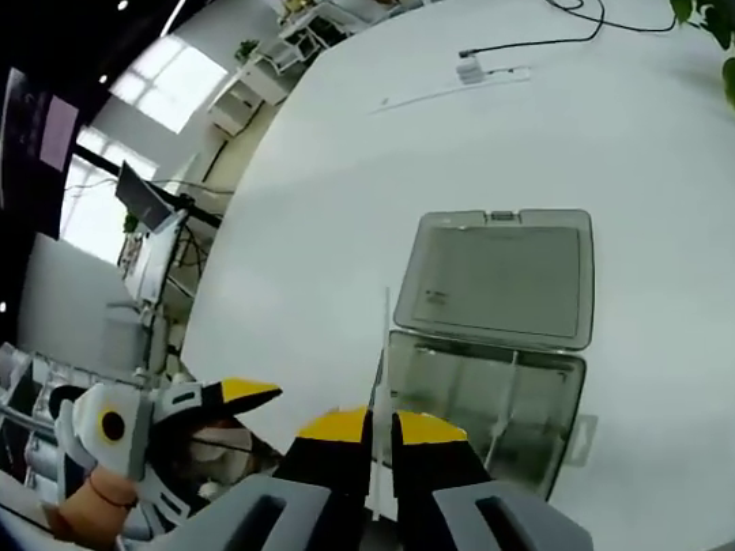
Which one is closer up, pixel column 203, row 325 or pixel column 444, row 246? Reply in plain English.
=> It's pixel column 444, row 246.
Which one is closer up, pixel column 596, row 134 or pixel column 202, row 169? Reply in plain English.
=> It's pixel column 596, row 134.
Which one is closer up, pixel column 172, row 143 or pixel column 267, row 72? Reply in plain English.
=> It's pixel column 267, row 72.
